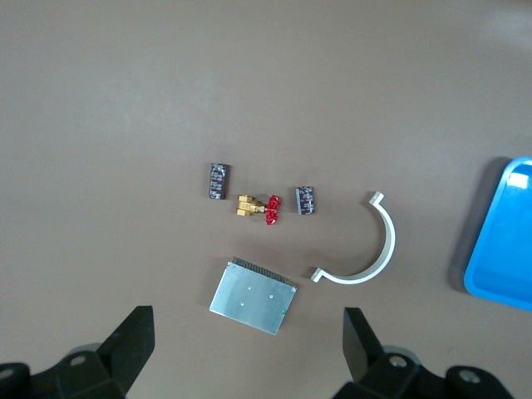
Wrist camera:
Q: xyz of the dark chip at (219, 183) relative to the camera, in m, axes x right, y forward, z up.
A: (-0.085, 0.552, 0.034)
